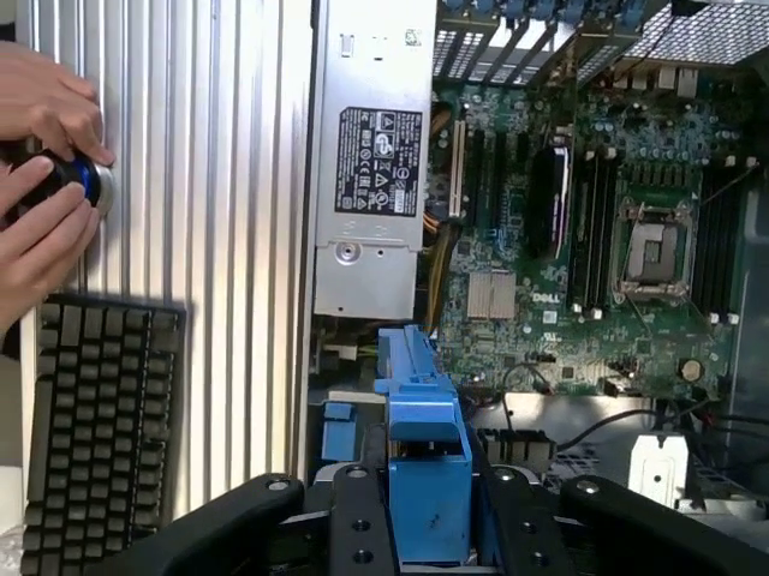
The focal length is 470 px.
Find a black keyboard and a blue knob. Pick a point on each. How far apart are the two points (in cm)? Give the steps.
Black keyboard: at (102, 421), depth ≈ 43.2 cm
Blue knob: at (83, 180), depth ≈ 41.6 cm
Difference across the image ≈ 21.9 cm
Depth difference = 43.2 - 41.6 = 1.6 cm
Distance = sqrt(difference across the image^2 + depth difference^2) = sqrt(21.9^2 + 1.6^2) = 22.0 cm
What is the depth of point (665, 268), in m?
0.453
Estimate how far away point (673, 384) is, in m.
0.466
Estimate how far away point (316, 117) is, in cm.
28.6
